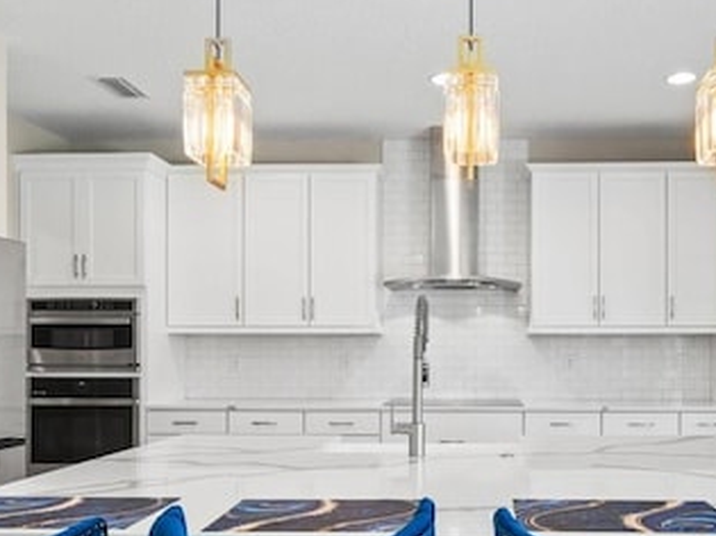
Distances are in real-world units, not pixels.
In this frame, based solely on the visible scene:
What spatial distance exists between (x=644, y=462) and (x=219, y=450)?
1.34 m

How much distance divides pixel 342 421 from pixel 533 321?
4.29 ft

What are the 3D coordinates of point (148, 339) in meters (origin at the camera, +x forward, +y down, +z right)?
(5.38, 0.43, -1.21)

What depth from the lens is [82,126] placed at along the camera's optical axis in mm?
5707

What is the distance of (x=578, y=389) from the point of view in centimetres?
561

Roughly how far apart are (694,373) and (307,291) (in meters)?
2.49

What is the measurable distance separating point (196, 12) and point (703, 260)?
3.22m

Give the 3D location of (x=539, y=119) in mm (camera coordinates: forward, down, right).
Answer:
(5209, -859, 1062)

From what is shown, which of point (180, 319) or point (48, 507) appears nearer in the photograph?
point (48, 507)

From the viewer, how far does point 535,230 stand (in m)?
5.41

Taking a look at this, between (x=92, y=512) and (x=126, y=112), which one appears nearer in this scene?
(x=92, y=512)

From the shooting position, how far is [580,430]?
198 inches

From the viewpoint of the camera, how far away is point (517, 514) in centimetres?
181

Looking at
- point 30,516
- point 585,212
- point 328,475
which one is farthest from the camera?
point 585,212

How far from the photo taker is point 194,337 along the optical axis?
5.95 meters

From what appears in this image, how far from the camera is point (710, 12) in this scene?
3.57 m

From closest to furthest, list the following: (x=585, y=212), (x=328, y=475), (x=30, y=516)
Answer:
(x=30, y=516)
(x=328, y=475)
(x=585, y=212)

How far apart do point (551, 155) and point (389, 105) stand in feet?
4.21

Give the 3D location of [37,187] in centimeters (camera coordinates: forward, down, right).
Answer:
(553, -46, -187)

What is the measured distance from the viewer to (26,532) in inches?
67.8

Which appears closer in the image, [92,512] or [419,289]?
[92,512]

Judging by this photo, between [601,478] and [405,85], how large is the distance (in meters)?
2.83

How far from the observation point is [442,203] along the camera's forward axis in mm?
5462
